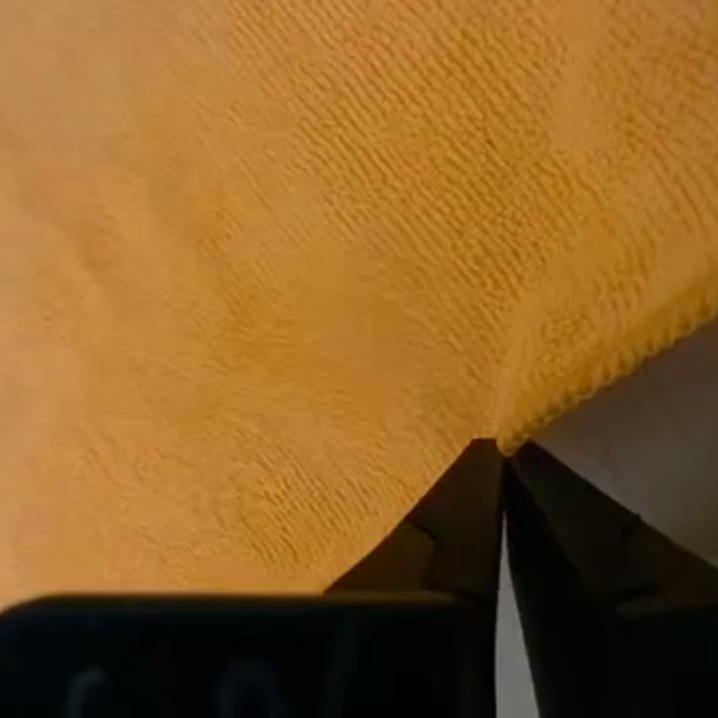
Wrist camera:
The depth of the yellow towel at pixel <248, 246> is 13.2cm.
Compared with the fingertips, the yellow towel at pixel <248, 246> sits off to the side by 5.3cm left.
